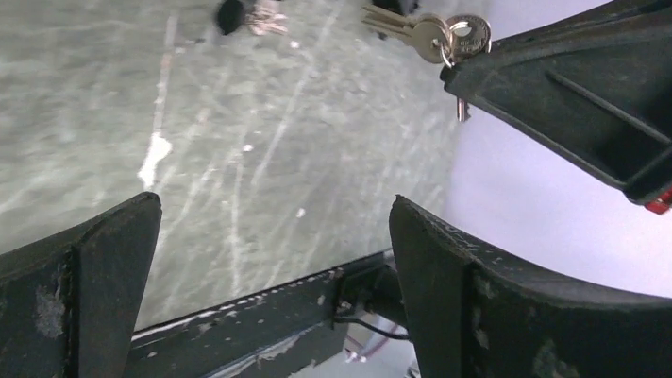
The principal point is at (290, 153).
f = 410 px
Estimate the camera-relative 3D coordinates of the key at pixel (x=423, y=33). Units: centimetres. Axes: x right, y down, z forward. 5.2, -4.7, 16.1
